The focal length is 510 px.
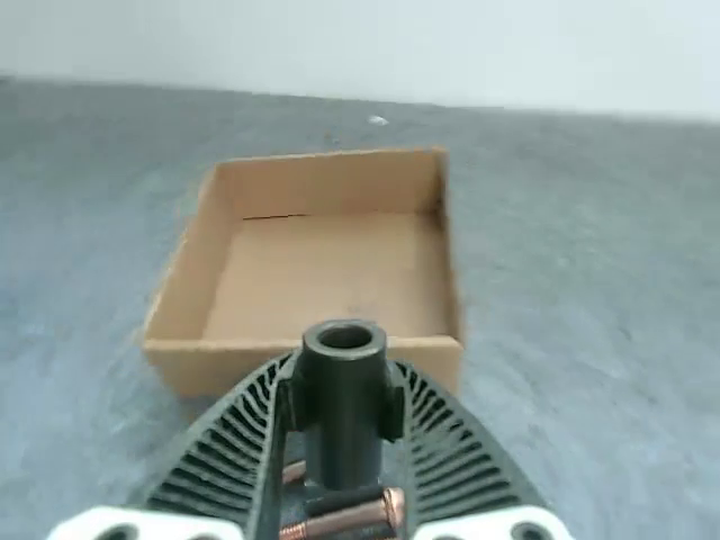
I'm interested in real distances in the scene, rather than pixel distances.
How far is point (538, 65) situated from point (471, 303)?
216 mm

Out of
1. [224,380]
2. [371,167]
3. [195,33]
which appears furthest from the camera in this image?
[195,33]

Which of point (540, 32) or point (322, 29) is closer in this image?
point (540, 32)

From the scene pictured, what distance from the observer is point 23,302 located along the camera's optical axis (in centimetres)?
34.9

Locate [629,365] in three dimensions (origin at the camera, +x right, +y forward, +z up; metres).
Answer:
(0.134, 0.268, -0.050)

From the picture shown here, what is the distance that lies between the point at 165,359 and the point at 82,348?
3.99 inches

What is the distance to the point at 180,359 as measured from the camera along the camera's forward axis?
9.79 inches

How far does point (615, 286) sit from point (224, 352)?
0.226 meters

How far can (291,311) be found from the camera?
1.038 feet

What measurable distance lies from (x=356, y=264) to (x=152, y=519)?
0.883ft

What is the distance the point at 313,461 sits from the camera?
122 mm

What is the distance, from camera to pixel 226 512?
77 mm

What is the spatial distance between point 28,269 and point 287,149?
217 millimetres

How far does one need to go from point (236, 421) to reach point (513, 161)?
0.341 metres

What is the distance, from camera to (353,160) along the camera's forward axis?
333 millimetres

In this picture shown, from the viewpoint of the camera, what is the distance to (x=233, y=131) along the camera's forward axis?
1.543 feet

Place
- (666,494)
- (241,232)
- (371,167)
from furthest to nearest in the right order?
(241,232) > (371,167) > (666,494)

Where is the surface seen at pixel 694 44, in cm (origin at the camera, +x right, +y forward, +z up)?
(22.4, 35.3, 15.8)

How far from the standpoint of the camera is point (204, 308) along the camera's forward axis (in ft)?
1.018

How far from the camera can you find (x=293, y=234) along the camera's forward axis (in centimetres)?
36.3

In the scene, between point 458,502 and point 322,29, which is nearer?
point 458,502

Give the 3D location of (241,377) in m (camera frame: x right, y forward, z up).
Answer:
(-0.067, 0.259, -0.055)

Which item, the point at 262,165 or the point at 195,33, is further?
the point at 195,33
